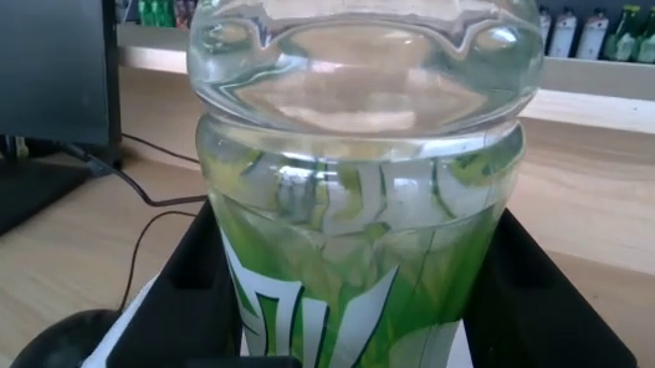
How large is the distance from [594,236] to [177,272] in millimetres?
410

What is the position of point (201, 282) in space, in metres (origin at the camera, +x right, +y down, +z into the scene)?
(-0.026, 0.021, 0.084)

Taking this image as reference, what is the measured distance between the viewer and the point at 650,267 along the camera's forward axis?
1.233 feet

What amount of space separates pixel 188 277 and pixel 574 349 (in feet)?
0.233

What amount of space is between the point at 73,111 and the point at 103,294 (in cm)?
15.7

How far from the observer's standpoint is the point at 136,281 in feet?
1.128

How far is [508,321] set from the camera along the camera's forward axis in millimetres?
74

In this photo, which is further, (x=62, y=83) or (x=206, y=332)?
(x=62, y=83)

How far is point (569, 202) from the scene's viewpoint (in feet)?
1.233

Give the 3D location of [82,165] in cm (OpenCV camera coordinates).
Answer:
(-31.5, -2.3, 51.4)

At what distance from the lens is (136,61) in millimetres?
353

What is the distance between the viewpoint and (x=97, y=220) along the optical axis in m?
0.421

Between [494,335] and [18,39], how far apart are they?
1.393ft

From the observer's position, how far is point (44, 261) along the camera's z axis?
1.181 ft

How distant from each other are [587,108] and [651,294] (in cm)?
23.9

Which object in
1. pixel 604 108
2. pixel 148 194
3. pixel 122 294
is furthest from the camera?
pixel 148 194

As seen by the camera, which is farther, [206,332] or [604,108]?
[604,108]

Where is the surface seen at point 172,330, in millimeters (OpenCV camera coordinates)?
(-27, 25, 70)

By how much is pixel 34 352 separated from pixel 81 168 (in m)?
0.314

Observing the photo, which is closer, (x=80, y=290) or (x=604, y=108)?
(x=604, y=108)

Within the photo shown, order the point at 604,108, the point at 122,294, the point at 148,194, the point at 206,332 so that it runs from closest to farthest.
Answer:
1. the point at 206,332
2. the point at 604,108
3. the point at 122,294
4. the point at 148,194

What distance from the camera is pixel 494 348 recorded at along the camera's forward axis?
8.1 centimetres

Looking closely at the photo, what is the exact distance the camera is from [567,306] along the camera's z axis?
0.242ft
